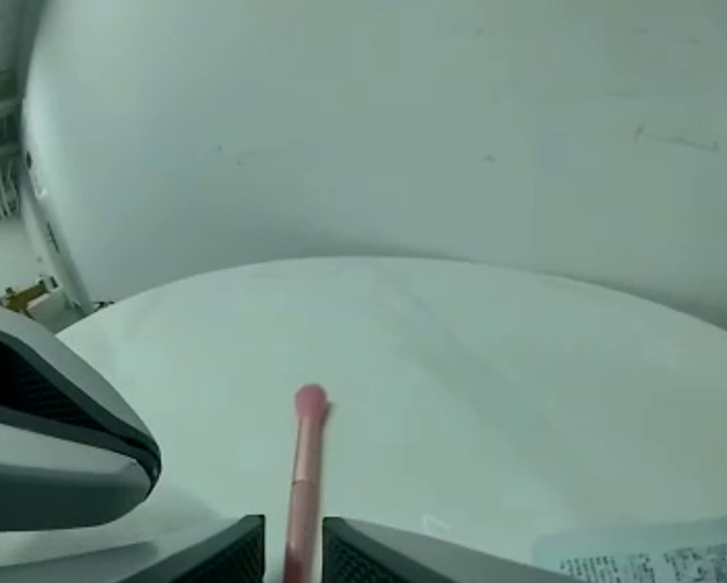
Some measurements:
Q1. the thin pink stick near (304, 488) or pixel (560, 149) nearer to camera
A1. the thin pink stick near (304, 488)

Q2. I'd like the distance from the camera to pixel (352, 127). Report lengths in inches.
A2. around 16.9 inches

Q3. Straight-line distance, the thin pink stick near (304, 488) to pixel (352, 127)? Report lengths in inches.
A3. around 17.4 inches

Q4. Pixel (267, 249) is how far from the camera? Report lengths in inches.
A4. around 24.3 inches

Q5. Camera-to-pixel (329, 100) range? Report lengths in inches.
A5. around 17.0 inches

Q6. Pixel (56, 501) or pixel (366, 151), farther from camera?
A6. pixel (366, 151)

Q7. What's the distance from my viewpoint to pixel (56, 443)? Report lengths in inches.
A7. around 2.1 inches

